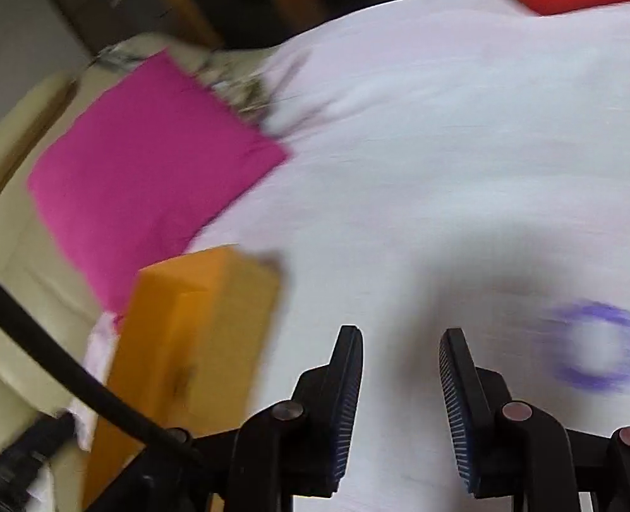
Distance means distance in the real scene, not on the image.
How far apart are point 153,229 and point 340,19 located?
0.485 meters

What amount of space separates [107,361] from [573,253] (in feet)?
2.054

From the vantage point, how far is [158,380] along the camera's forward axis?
1.319 feet

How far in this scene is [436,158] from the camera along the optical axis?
1.117ft

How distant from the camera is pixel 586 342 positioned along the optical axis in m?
0.168

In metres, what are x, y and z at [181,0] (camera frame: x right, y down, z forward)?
(-0.418, -0.697, 0.880)

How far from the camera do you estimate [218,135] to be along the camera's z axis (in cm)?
55.3

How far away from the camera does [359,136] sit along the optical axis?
468 millimetres

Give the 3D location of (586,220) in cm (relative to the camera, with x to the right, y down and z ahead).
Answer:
(17.4, -2.2, 20.6)

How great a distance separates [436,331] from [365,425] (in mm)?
76

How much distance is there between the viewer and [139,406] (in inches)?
15.74

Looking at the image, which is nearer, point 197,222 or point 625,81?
point 625,81

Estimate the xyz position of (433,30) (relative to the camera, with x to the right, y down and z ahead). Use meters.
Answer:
(0.152, -0.316, 0.458)

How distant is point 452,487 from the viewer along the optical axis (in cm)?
17.2

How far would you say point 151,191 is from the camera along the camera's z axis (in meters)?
0.527

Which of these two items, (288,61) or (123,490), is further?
(288,61)

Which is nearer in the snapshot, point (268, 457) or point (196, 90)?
point (268, 457)

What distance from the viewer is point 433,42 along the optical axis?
0.457m

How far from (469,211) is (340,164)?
20.4cm

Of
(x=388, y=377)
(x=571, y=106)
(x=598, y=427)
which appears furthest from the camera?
(x=571, y=106)

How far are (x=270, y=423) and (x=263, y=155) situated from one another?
51.7cm

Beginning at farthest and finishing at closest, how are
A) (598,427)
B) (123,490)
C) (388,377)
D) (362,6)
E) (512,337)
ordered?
1. (362,6)
2. (388,377)
3. (512,337)
4. (598,427)
5. (123,490)

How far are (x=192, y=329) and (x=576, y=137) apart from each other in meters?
0.414
